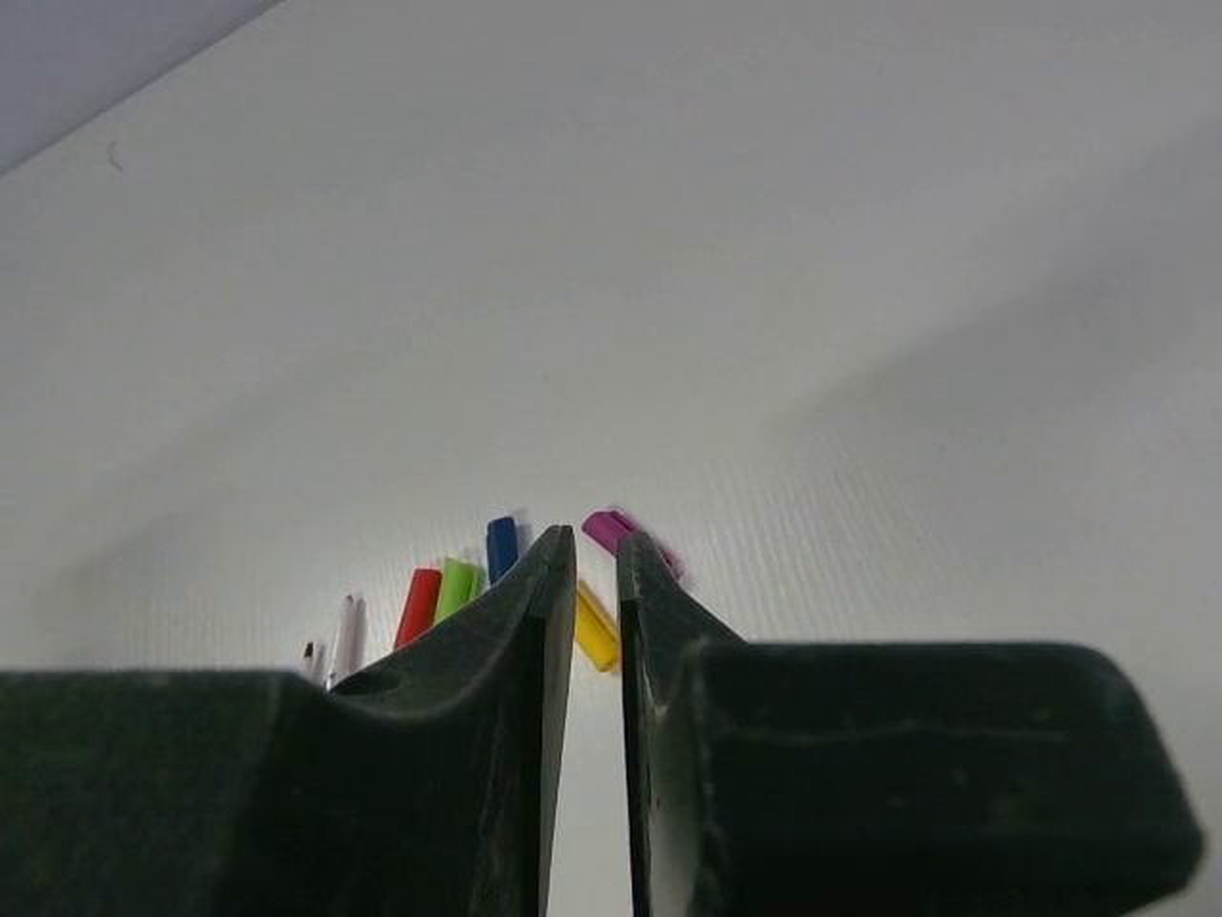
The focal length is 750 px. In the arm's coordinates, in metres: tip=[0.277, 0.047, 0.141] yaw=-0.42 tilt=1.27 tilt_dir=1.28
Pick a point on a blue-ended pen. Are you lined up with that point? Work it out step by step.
Blue-ended pen: pixel (503, 530)
Going straight down, the gripper lands at: (757, 627)
Error right in the picture ≈ -0.099 m
Error up in the picture ≈ 0.041 m
Picture right, in the arm's axes = (cos(yaw), sin(yaw)) = (cos(-0.42), sin(-0.42)) = (0.913, -0.408)
Picture up, in the arm's axes = (-sin(yaw), cos(yaw)) = (0.408, 0.913)
Move = error right × picture right + error up × picture up = -0.099 × (0.913, -0.408) + 0.041 × (0.408, 0.913) = (-0.074, 0.078) m
New position = tip + move = (0.277, 0.047) + (-0.074, 0.078) = (0.203, 0.125) m
Distance to move = √((-0.074)² + 0.078²) = 0.108 m
Lined up (within 0.02 m)? 0.108 ≥ 0.02, so no
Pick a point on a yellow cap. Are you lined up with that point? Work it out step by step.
Yellow cap: pixel (596, 635)
Going straight down, the gripper lands at: (757, 627)
Error right in the picture ≈ -0.060 m
Error up in the picture ≈ -0.001 m
Picture right, in the arm's axes = (cos(yaw), sin(yaw)) = (cos(-0.42), sin(-0.42)) = (0.913, -0.408)
Picture up, in the arm's axes = (-sin(yaw), cos(yaw)) = (0.408, 0.913)
Move = error right × picture right + error up × picture up = -0.060 × (0.913, -0.408) + (-0.001) × (0.408, 0.913) = (-0.055, 0.024) m
New position = tip + move = (0.277, 0.047) + (-0.055, 0.024) = (0.222, 0.071) m
Distance to move = √((-0.055)² + 0.024²) = 0.060 m
Lined up (within 0.02 m)? 0.060 ≥ 0.02, so no
